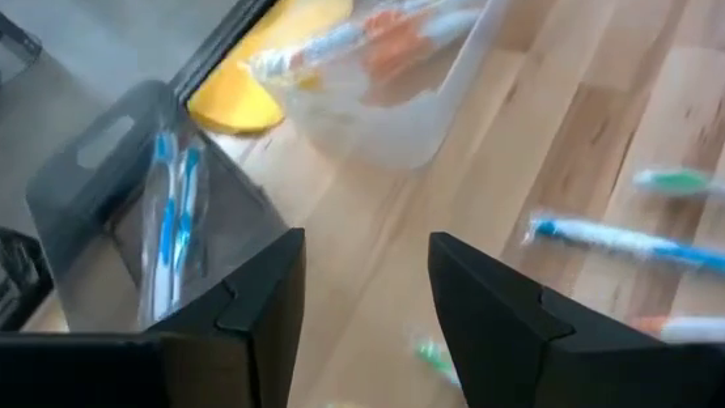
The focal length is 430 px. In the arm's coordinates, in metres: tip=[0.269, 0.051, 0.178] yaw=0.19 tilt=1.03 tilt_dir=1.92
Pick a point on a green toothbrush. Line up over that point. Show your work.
Green toothbrush: at (432, 351)
Going straight down, the gripper lands at: (424, 394)
Offset right in the picture ≈ 0.007 m
Offset up in the picture ≈ 0.023 m
Picture right, in the arm's axes = (cos(yaw), sin(yaw)) = (cos(0.19), sin(0.19)) = (0.982, 0.189)
Picture up, in the arm's axes = (-sin(yaw), cos(yaw)) = (-0.189, 0.982)
Move = offset right · picture right + offset up · picture up = 0.007 · (0.982, 0.189) + 0.023 · (-0.189, 0.982) = (0.003, 0.024) m
Target = tip + move = (0.269, 0.051) + (0.003, 0.024) = (0.272, 0.075) m
Distance to move = √(0.003² + 0.024²) = 0.024 m
Lined up already (within 0.02 m)? 0.024 ≥ 0.02, so no
